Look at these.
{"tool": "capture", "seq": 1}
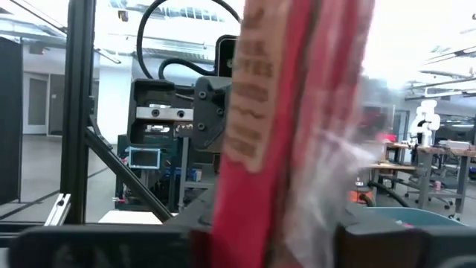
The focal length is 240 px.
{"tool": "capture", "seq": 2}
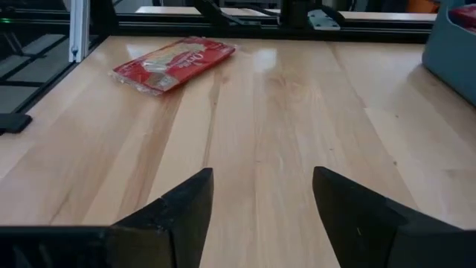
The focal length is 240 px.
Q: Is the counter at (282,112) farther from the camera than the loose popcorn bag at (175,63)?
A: nope
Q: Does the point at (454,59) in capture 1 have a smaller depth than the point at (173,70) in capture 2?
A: nope
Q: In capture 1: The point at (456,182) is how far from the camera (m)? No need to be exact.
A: about 3.2 m
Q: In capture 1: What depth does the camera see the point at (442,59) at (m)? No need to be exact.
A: about 3.8 m
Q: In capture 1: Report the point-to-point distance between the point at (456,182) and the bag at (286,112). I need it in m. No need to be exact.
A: about 4.3 m
